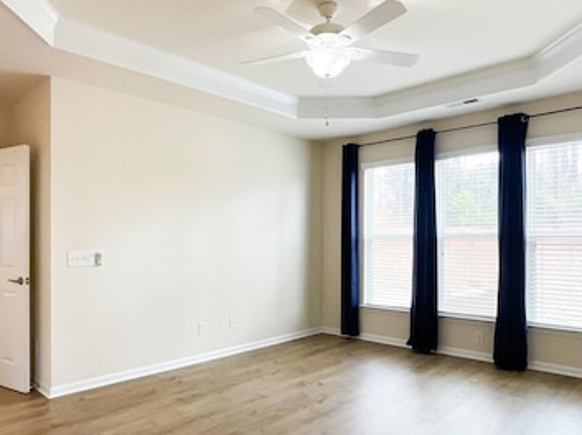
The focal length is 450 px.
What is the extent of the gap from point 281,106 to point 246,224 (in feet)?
4.77

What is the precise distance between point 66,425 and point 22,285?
1.40 m

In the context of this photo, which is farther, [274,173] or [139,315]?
[274,173]

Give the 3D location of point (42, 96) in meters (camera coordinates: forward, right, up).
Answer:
(3.99, -2.20, 1.06)

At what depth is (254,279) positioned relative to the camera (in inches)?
219

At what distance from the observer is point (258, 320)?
559 cm

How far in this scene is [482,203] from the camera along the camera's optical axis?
510 centimetres

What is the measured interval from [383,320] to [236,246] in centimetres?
217

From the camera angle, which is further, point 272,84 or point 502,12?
point 272,84

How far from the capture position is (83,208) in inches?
158

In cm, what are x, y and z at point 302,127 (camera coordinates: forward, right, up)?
(572, 14, 111)

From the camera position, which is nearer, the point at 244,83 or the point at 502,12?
the point at 502,12

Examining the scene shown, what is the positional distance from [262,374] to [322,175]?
318 cm

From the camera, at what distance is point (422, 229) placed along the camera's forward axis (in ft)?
17.5

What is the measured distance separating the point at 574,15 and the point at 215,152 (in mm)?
3471

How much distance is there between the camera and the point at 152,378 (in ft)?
14.0

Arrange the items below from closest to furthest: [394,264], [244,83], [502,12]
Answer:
[502,12] → [244,83] → [394,264]

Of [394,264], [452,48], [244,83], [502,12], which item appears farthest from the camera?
[394,264]

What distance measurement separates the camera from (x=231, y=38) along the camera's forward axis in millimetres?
3534

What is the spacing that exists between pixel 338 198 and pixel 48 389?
4.19 m

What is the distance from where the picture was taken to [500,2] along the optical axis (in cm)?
307

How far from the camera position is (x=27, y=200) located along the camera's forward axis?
3.91 m

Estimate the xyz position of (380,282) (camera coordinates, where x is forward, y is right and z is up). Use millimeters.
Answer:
(6007, 1174, -879)
